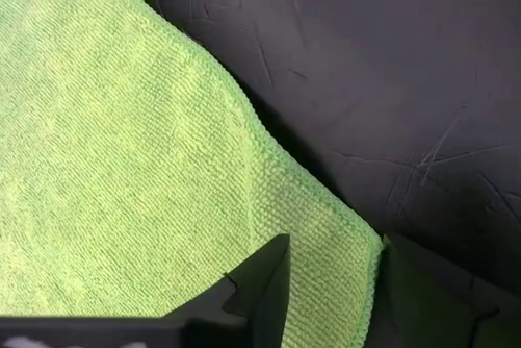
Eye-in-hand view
Identify whether the towel at pixel (138, 183) is left or right of the gripper in the image.
Options: left | right
left
Along the approach axis only, how far from the fingertips to the towel at pixel (138, 183)?
Options: 0.134 metres | 0.081 metres | 0.049 metres
0.049 metres
Robot, how far up or down in your own frame do you need to shift to line up with the towel at pixel (138, 183)?
up: 0.004 metres
